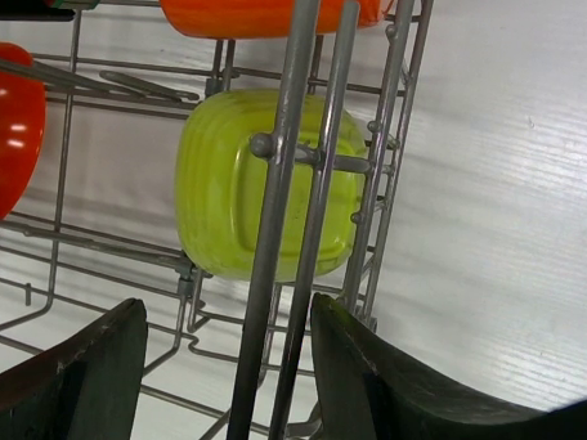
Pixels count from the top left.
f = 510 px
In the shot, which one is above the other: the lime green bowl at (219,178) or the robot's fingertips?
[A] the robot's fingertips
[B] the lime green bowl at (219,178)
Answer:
B
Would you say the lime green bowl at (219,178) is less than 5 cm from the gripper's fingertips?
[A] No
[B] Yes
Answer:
A
